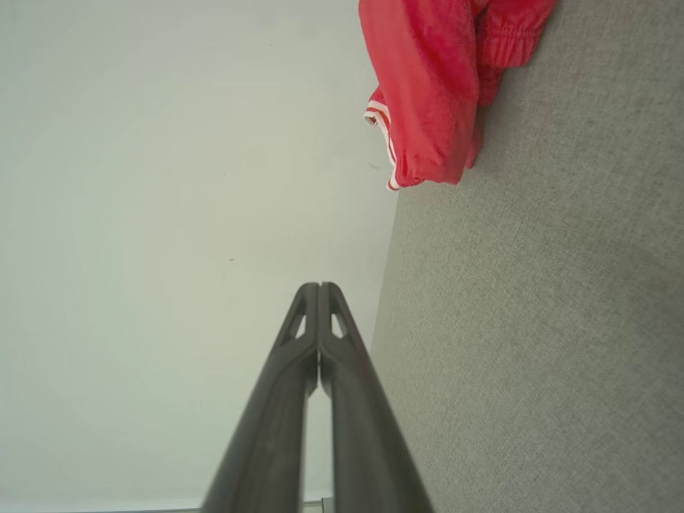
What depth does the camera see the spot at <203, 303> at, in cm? 59.3 cm
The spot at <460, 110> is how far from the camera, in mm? 171 mm
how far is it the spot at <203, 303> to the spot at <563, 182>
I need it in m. 0.564 m
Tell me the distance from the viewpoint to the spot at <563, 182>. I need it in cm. 15.4 cm
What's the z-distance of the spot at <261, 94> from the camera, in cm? 47.6 cm
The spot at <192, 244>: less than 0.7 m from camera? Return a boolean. True
